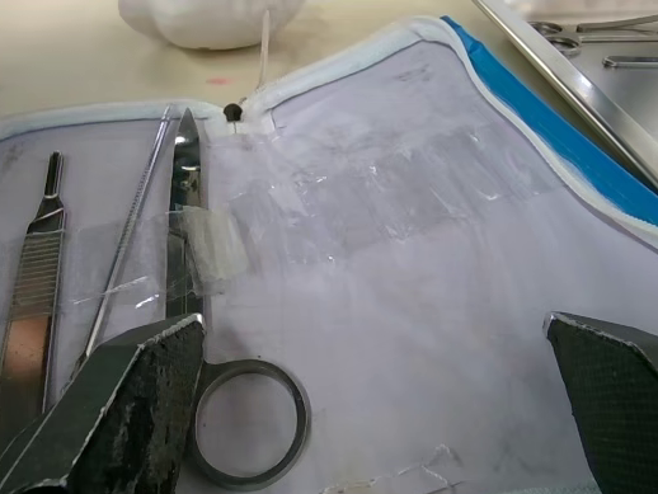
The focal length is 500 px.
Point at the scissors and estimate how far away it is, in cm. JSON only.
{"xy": [184, 191], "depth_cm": 13.4}
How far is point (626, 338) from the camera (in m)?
0.075
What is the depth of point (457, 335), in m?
0.104
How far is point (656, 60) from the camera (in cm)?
18.2
